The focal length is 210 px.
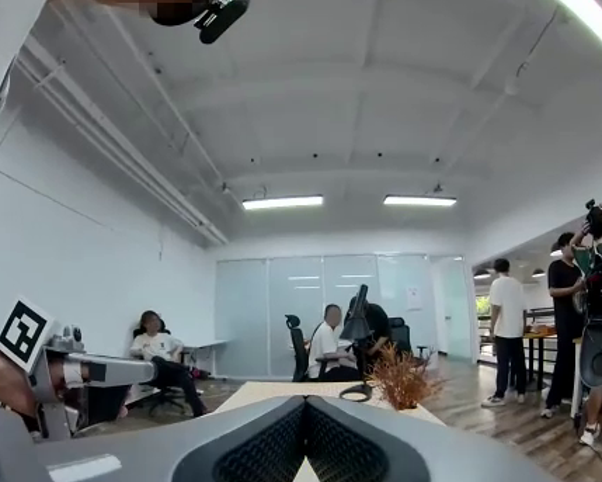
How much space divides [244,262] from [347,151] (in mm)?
2716

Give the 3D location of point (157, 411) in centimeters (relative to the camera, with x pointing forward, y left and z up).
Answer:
(166.9, 169.5, -184.9)

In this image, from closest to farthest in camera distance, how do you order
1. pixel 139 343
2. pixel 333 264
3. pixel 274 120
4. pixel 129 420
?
pixel 129 420, pixel 139 343, pixel 274 120, pixel 333 264

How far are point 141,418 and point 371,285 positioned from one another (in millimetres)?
3923

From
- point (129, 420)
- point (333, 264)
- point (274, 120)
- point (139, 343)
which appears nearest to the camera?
point (129, 420)

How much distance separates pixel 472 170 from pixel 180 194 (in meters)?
4.794

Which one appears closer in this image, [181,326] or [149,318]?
[149,318]

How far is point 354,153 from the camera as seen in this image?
3413 mm

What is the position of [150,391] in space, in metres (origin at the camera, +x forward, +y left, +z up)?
(1.898, 1.922, -1.766)

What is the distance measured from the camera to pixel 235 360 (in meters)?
3.438

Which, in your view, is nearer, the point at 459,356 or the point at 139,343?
the point at 139,343

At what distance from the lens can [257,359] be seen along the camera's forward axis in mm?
3415

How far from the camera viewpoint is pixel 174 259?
316.0cm

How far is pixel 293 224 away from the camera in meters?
4.331

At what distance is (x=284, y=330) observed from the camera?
356.6cm

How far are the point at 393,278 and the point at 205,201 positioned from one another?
3878mm

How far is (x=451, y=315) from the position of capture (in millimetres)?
3601

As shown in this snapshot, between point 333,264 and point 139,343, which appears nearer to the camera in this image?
point 139,343

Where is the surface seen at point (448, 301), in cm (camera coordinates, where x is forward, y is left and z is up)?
(371.5, -306.7, -113.9)

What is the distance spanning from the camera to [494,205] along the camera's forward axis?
305.1 cm

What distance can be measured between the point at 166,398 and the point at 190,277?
2031 millimetres

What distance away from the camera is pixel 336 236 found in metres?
4.152

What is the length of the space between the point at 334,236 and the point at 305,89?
2.558 meters
